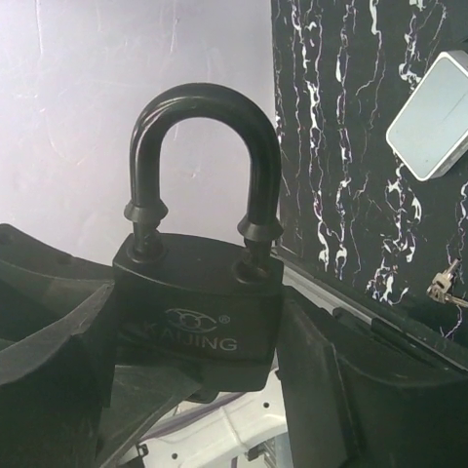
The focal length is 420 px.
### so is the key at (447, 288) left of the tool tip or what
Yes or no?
No.

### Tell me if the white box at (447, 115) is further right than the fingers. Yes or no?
Yes.

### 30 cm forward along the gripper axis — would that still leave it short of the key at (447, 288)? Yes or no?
No.

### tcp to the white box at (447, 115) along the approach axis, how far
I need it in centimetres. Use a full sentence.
The remaining forward travel before the fingers are even with the white box at (447, 115) is 24.0 cm.

